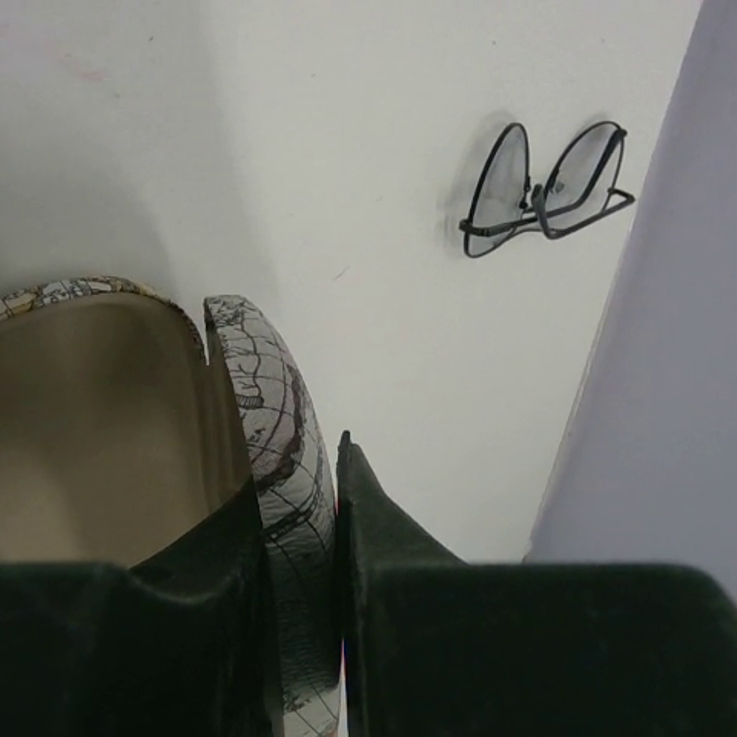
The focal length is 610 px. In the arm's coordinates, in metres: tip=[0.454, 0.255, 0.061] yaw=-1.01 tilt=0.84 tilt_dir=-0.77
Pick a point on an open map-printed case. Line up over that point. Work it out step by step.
Open map-printed case: pixel (62, 415)
Where the gripper would land: (214, 380)
Error right in the picture ≈ -0.043 m
Error up in the picture ≈ 0.025 m, after correcting for the viewing angle (in raw pixels, the point is below the landing spot)
Picture right, in the arm's axes = (cos(yaw), sin(yaw)) = (cos(-1.01), sin(-1.01)) = (0.532, -0.847)
Picture up, in the arm's axes = (-sin(yaw), cos(yaw)) = (0.847, 0.532)
Move = error right × picture right + error up × picture up = -0.043 × (0.532, -0.847) + 0.025 × (0.847, 0.532) = (-0.002, 0.050) m
New position = tip + move = (0.454, 0.255) + (-0.002, 0.050) = (0.452, 0.305) m
Distance to move = √((-0.002)² + 0.050²) = 0.050 m
Lined up before the move (within 0.02 m)? 0.050 ≥ 0.02, so no
